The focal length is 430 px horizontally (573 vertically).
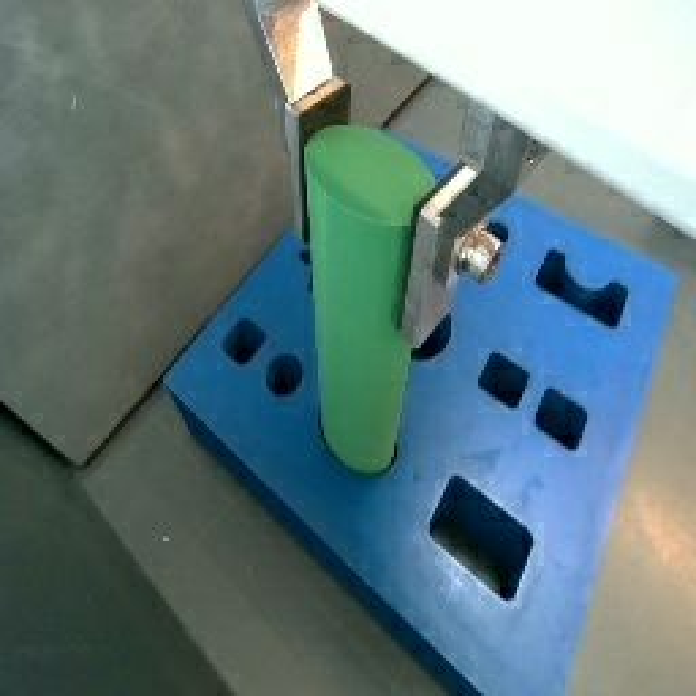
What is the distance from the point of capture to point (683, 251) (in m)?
0.34

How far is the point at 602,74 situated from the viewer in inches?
2.48

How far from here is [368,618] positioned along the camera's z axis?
0.23m

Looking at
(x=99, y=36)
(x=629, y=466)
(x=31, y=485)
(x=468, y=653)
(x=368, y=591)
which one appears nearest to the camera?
(x=468, y=653)

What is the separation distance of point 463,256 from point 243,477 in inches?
6.81

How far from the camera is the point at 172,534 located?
25.7 centimetres

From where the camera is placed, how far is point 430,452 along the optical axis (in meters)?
0.22

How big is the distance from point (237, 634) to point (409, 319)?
17.3cm

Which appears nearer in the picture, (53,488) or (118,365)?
(53,488)

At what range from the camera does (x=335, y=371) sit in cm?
17.5

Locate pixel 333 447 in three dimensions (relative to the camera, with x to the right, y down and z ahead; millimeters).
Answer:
(-3, 37, 216)

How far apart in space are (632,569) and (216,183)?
33.3cm

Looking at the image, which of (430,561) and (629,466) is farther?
(629,466)

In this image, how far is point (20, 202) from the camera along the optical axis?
0.843 feet

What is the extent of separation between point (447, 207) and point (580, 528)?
5.87 inches

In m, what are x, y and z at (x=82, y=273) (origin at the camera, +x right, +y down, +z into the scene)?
(-0.167, -0.038, 0.274)

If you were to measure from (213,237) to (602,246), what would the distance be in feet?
0.90

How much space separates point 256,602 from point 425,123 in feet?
1.21

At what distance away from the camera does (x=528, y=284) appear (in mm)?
267

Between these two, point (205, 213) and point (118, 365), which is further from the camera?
point (205, 213)

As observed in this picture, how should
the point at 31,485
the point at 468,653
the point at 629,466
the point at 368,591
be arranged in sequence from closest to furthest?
the point at 468,653 < the point at 368,591 < the point at 31,485 < the point at 629,466

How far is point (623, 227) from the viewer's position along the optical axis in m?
0.36

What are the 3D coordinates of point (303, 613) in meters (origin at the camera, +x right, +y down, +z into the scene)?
(-0.020, 0.108, 0.233)
